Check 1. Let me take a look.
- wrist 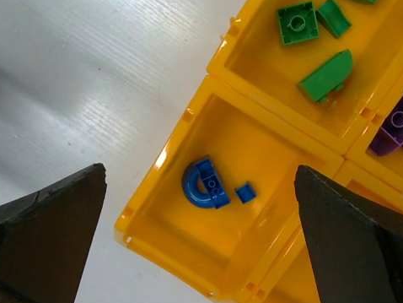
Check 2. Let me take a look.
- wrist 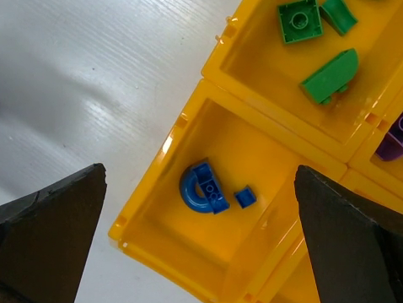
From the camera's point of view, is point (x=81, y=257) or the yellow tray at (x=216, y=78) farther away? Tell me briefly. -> Looks like the yellow tray at (x=216, y=78).
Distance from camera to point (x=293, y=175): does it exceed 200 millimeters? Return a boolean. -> True
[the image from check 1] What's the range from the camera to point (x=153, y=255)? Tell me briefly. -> Roughly 304 millimeters from the viewpoint.
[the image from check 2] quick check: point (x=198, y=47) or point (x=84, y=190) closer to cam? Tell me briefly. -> Going with point (x=84, y=190).
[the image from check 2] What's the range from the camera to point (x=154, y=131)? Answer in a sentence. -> It's about 317 millimeters away.
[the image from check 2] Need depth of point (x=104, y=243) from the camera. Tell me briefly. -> Estimated at 348 millimeters.
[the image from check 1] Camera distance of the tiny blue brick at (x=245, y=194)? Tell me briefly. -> 322 millimeters or so.
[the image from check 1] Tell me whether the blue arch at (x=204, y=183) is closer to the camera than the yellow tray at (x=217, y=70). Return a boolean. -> False
